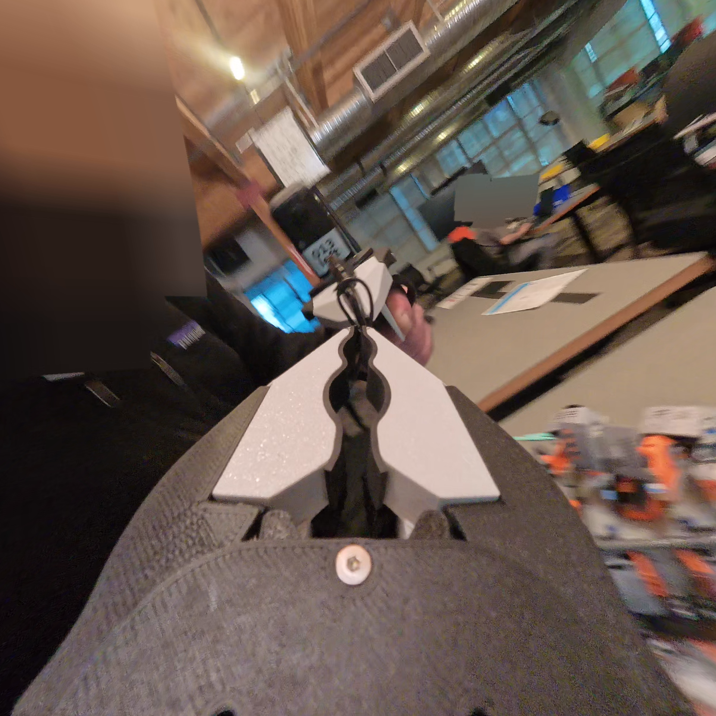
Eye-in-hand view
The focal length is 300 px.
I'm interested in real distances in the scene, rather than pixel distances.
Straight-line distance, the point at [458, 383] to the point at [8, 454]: 83.8 cm.
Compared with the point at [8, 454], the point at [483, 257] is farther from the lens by 278.3 cm.
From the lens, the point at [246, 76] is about 287.0 cm away.
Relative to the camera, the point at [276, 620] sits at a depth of 4.3 cm.
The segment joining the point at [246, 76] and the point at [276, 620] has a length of 406.5 cm.
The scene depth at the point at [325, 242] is 28.6 cm.
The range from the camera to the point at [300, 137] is 142.3 cm.
